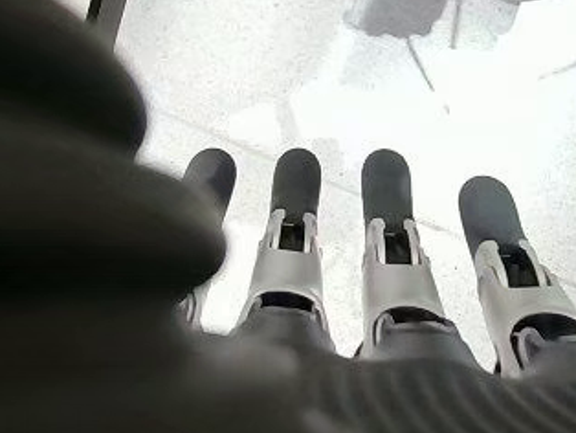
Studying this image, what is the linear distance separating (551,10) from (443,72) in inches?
4.51

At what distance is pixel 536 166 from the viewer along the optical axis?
54.3cm

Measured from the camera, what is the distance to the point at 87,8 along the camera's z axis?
489 millimetres

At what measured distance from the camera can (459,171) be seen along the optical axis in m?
0.561

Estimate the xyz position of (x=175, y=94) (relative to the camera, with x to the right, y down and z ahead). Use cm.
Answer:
(-12.4, -13.6, 59.3)

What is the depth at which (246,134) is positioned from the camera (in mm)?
591

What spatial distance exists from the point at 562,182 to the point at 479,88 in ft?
0.405

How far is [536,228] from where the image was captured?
55.7 centimetres

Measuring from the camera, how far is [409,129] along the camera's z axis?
56.0cm

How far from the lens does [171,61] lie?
23.04 inches

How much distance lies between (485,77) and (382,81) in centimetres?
10.1

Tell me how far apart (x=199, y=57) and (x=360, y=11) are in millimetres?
180

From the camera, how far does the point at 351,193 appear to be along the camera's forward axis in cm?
58.9

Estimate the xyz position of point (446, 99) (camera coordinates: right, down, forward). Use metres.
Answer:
(0.164, -0.120, 0.546)

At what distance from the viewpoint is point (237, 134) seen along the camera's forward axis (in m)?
0.593

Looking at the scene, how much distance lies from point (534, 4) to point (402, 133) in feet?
0.576

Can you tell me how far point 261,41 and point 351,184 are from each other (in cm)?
18.2

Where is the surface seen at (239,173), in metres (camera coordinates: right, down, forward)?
(-0.052, -0.049, 0.604)
